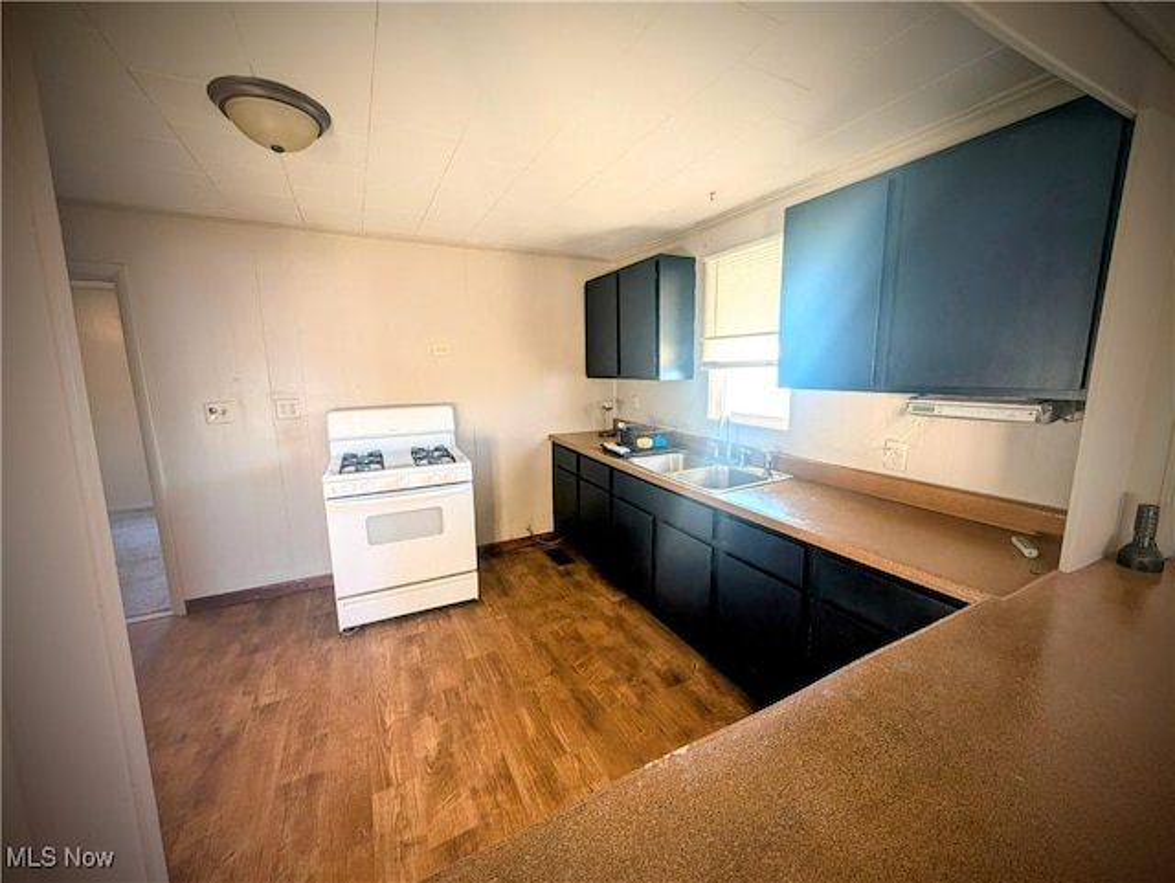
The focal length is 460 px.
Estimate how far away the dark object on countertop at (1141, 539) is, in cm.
121.5
